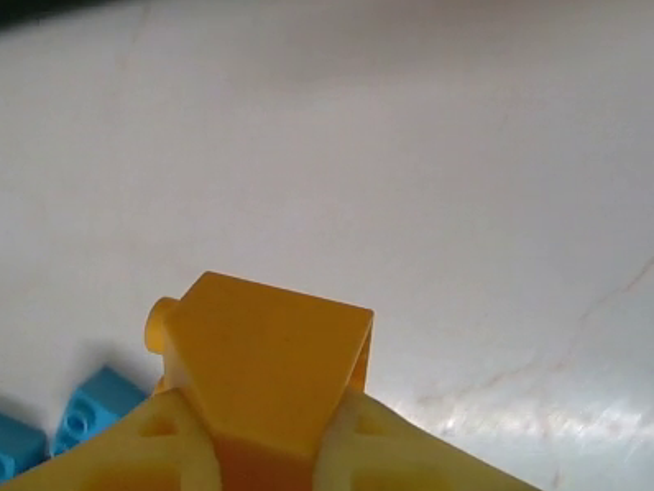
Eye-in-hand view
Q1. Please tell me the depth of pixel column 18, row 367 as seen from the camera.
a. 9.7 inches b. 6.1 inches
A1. a

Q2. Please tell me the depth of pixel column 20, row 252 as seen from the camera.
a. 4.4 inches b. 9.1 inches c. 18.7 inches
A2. b

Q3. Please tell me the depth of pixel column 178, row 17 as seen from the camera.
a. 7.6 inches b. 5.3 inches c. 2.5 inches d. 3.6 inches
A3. a

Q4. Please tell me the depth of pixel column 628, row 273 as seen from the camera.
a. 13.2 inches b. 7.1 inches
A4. b

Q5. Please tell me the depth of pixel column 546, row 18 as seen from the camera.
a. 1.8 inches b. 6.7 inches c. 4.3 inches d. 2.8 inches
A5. b

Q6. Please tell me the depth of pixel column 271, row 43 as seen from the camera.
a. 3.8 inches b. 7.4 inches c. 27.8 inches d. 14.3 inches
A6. b

